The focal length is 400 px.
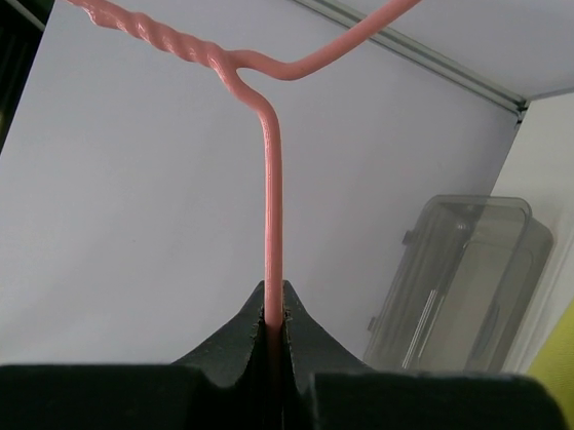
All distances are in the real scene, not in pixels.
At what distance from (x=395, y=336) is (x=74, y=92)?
2.675 feet

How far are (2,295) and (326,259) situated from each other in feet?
2.154

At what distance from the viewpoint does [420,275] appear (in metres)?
0.870

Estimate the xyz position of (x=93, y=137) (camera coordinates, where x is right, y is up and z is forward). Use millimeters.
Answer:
(-373, 151, 774)

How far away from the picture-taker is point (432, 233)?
86.9 centimetres

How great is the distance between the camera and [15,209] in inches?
30.03

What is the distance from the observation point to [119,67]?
77.0cm

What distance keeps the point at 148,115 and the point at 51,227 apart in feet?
0.949

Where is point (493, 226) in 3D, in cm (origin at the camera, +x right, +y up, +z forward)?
(39.7, -2.2, 77.3)

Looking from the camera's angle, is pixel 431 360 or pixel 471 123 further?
pixel 471 123

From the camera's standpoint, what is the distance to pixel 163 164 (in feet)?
2.625

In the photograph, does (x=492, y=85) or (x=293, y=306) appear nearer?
(x=293, y=306)

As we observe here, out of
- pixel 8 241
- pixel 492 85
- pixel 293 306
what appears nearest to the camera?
pixel 293 306

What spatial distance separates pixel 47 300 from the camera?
0.789 meters

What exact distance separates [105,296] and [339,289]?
493 mm

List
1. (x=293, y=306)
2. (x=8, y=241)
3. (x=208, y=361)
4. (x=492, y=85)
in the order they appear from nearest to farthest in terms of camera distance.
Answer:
1. (x=208, y=361)
2. (x=293, y=306)
3. (x=8, y=241)
4. (x=492, y=85)

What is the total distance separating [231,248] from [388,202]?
0.355m

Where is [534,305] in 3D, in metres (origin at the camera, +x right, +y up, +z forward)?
(0.394, -0.144, 0.633)

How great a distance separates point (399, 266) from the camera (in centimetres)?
89.7

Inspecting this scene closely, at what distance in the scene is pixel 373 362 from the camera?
0.866 meters

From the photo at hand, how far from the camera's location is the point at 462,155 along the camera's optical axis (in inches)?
35.50

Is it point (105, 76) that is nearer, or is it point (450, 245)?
point (105, 76)

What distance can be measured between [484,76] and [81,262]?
91.0 centimetres
